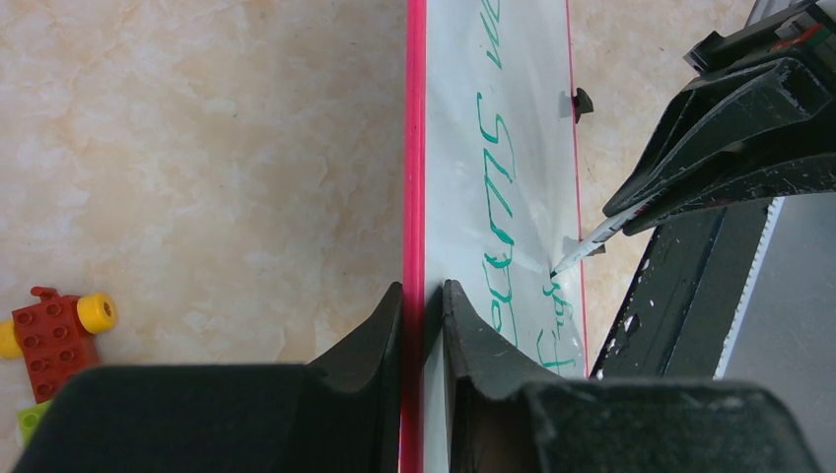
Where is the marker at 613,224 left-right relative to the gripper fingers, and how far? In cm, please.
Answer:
11.1 centimeters to the right
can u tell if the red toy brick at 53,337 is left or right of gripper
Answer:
left
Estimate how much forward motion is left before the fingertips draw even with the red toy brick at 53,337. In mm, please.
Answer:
about 44 millimeters
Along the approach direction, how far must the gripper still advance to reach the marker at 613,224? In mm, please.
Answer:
about 87 millimeters
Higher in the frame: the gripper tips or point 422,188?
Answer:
point 422,188
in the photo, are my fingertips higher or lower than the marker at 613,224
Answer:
lower
